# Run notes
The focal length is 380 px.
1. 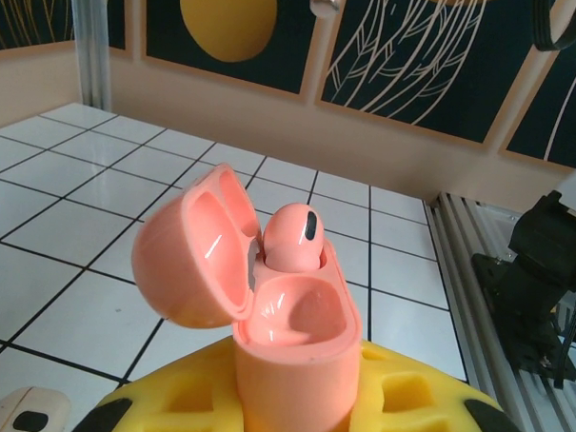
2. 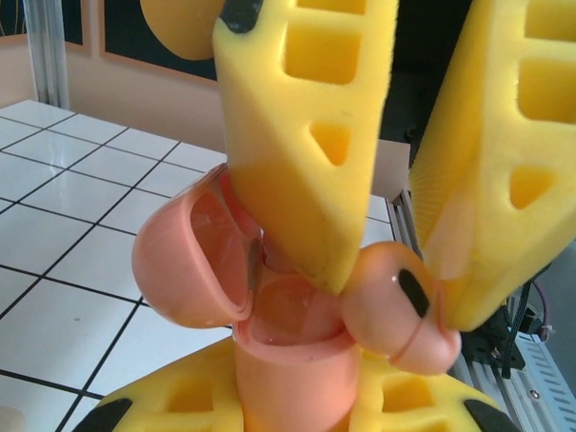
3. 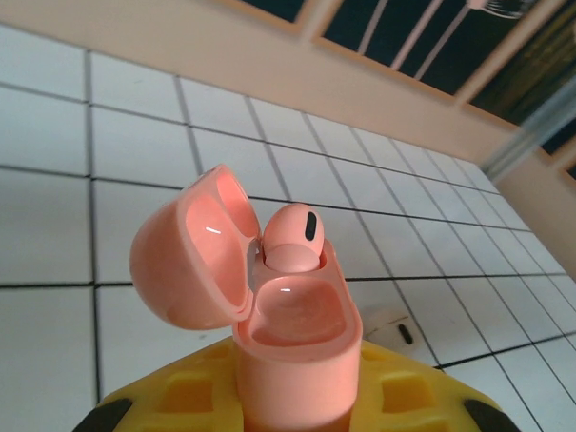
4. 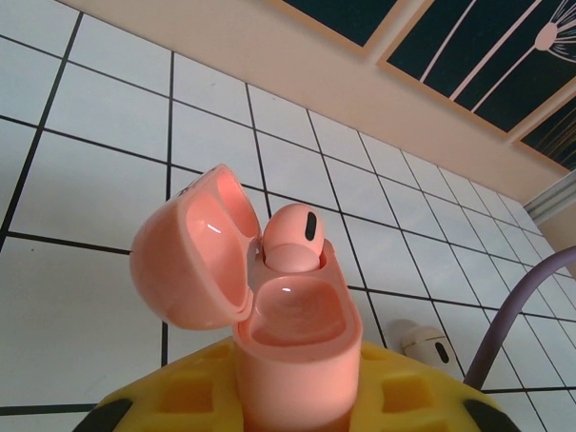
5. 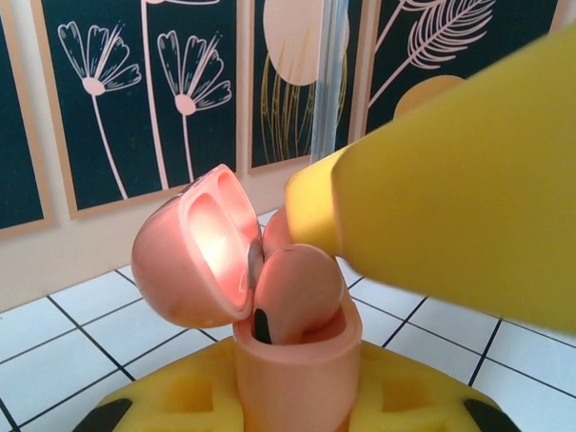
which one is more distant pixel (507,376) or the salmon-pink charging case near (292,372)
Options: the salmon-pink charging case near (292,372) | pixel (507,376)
pixel (507,376)
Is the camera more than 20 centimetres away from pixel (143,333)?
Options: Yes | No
Yes
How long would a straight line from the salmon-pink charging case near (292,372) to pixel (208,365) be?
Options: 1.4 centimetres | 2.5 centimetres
2.5 centimetres
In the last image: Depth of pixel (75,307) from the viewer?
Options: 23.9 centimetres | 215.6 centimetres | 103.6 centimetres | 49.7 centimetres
49.7 centimetres
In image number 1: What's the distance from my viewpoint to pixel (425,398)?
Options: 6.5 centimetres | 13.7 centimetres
6.5 centimetres
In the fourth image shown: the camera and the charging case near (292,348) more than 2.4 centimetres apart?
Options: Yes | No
Yes
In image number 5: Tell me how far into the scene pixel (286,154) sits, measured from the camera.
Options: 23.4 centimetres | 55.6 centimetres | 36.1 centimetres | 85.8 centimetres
85.8 centimetres
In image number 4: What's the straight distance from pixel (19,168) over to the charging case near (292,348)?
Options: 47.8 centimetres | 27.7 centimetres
27.7 centimetres
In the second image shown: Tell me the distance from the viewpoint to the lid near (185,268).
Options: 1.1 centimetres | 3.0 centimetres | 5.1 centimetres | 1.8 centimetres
5.1 centimetres
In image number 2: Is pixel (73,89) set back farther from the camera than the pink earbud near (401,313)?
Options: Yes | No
Yes
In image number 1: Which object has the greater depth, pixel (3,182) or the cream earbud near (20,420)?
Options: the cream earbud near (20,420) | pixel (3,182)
pixel (3,182)
